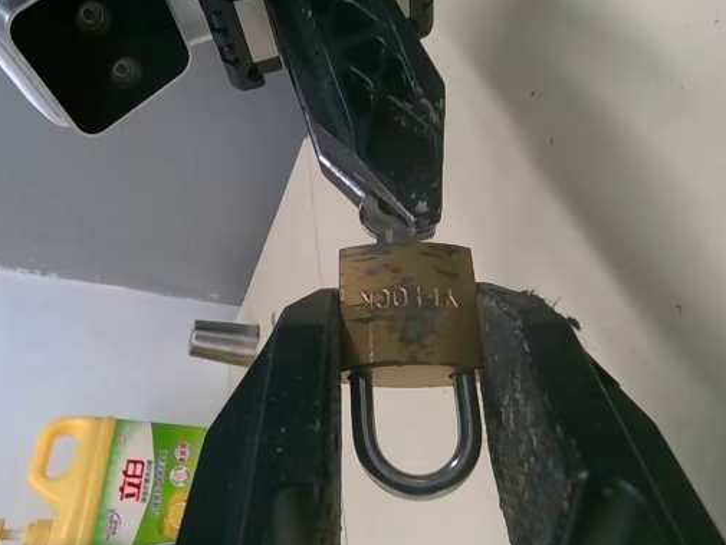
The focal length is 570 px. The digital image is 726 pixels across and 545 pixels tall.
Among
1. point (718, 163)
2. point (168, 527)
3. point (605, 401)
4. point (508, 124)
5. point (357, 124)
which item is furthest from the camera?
point (168, 527)

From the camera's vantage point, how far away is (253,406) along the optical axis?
69 mm

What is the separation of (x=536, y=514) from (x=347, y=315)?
0.041m

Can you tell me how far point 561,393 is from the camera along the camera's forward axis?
0.067m

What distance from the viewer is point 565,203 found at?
19.1cm

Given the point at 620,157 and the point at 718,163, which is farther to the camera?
the point at 620,157

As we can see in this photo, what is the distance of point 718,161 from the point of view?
140 millimetres

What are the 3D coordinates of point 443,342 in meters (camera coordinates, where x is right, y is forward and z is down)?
(0.013, 0.090, 0.011)

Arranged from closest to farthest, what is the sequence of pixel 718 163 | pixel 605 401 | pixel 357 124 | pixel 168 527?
1. pixel 605 401
2. pixel 357 124
3. pixel 718 163
4. pixel 168 527

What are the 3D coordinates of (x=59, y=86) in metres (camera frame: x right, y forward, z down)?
(-0.077, 0.140, -0.047)

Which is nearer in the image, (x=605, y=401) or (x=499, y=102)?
(x=605, y=401)

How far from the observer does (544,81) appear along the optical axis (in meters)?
0.214

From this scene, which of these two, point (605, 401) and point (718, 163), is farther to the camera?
point (718, 163)

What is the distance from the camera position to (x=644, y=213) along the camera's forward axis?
160mm

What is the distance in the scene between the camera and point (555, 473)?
0.063 m

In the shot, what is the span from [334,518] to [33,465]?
19.97 inches

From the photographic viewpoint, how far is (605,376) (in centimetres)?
7.1

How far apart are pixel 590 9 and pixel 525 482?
7.15 inches

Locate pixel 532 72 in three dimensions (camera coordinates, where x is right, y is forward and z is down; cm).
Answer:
(6.7, 22.2, -8.0)

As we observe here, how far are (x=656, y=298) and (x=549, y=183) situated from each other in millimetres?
64

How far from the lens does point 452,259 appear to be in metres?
0.097

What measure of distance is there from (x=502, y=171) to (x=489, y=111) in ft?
0.112

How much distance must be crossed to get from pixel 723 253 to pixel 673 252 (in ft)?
0.047
